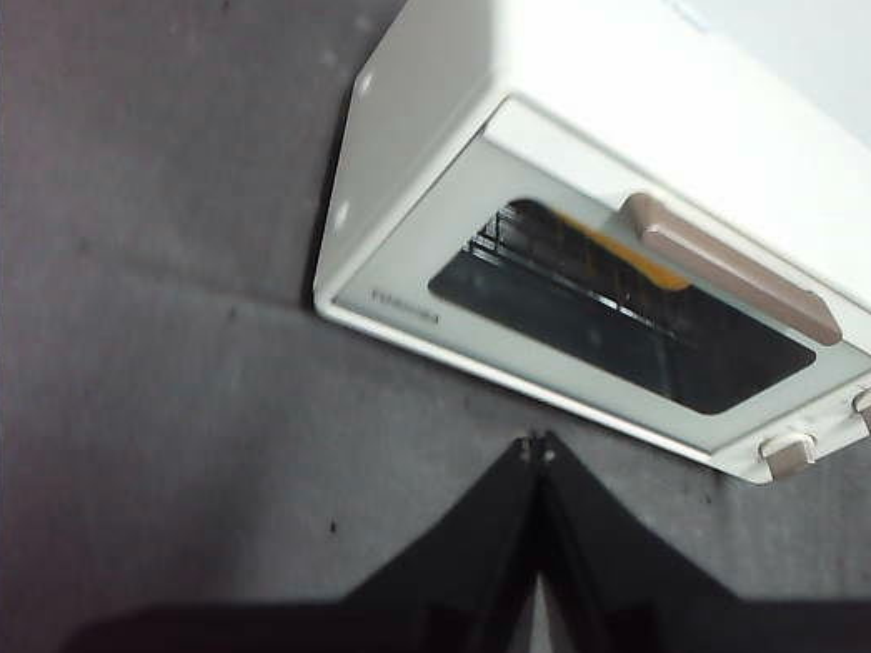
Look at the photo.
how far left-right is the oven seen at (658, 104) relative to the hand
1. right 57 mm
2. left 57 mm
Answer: 1
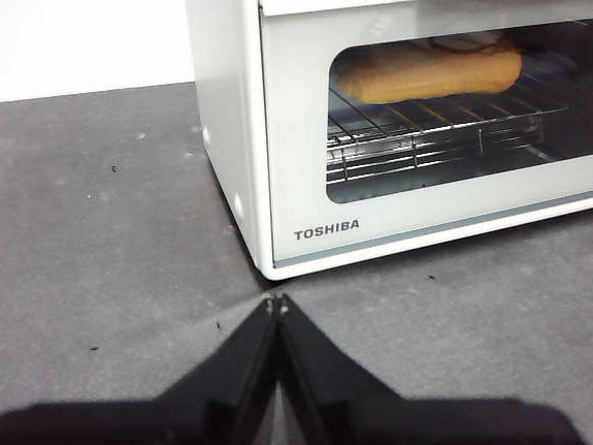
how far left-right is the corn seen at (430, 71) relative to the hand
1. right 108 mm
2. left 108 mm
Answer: 1
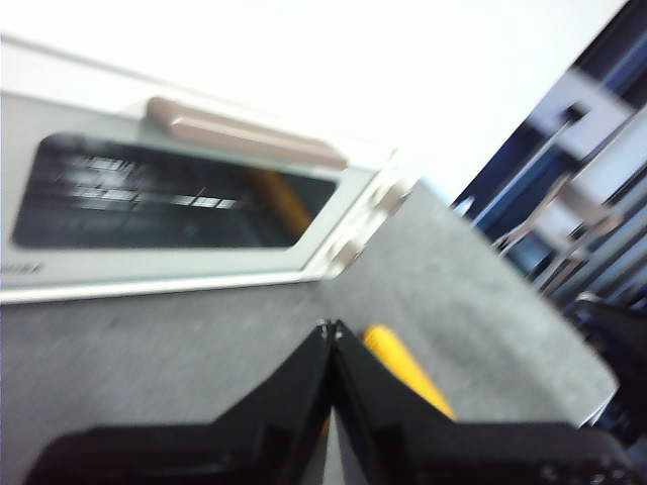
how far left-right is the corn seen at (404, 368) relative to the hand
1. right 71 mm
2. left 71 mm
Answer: 1
